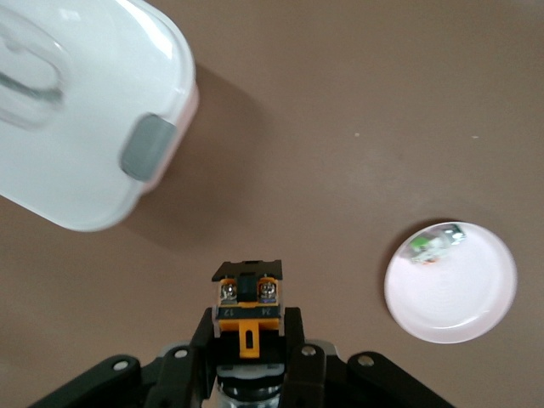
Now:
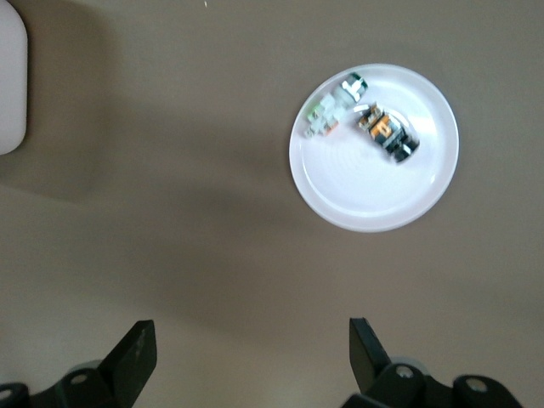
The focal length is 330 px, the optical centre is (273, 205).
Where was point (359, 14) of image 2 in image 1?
[467, 183]
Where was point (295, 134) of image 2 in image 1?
[400, 257]
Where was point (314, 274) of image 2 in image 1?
hidden
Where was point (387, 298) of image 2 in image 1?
hidden
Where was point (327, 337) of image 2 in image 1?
out of view
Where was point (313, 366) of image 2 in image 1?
out of view
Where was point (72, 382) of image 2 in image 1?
on the gripper
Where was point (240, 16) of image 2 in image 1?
[382, 154]
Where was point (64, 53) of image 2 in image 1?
[222, 128]
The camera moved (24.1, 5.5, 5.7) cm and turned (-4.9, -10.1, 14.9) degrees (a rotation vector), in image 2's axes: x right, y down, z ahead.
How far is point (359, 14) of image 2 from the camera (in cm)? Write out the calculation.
Same point in image 1: (467, 183)
Lens distortion: small
With the camera's turn undone = (467, 183) rotated by (4.9, 10.1, -14.9) degrees = (540, 85)
Shift in x = 540 - 359 = 181 px
Pixels from centre = 540 - 273 = 267 px
Depth = (focal length * move right - pixels from centre * move ahead) / shift = (330 * 24.1 - 267 * 5.7) / 181 = (7953 - 1521.9) / 181 = 6431.1 / 181 = 35.5 cm
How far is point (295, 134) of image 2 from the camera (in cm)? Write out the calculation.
Same point in image 1: (400, 257)
Lens distortion: small
With the camera's turn undone = (400, 257) rotated by (4.9, 10.1, -14.9) degrees = (477, 187)
Shift in x = 477 - 295 = 182 px
Pixels from centre = 477 - 273 = 204 px
Depth = (focal length * move right - pixels from centre * move ahead) / shift = (330 * 24.1 - 204 * 5.7) / 182 = (7953 - 1162.8) / 182 = 6790.2 / 182 = 37.3 cm
